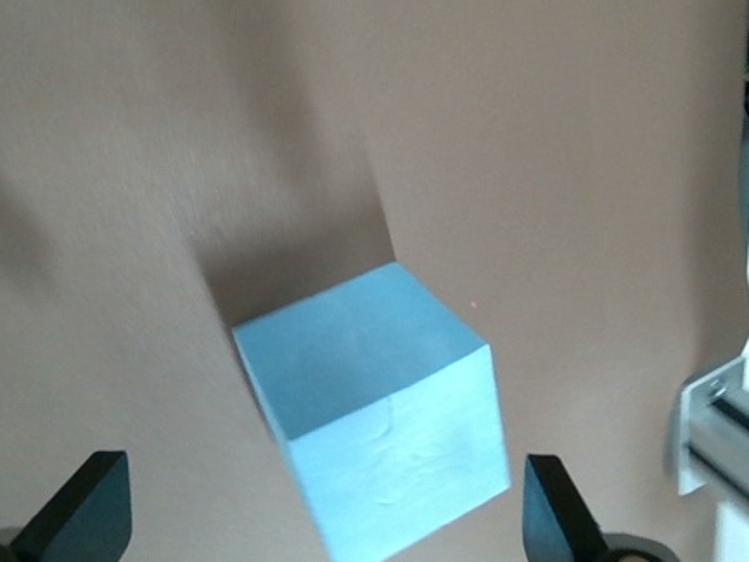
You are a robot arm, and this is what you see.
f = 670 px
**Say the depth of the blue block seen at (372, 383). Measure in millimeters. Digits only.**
183

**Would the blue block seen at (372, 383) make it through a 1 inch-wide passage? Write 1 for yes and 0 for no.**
0

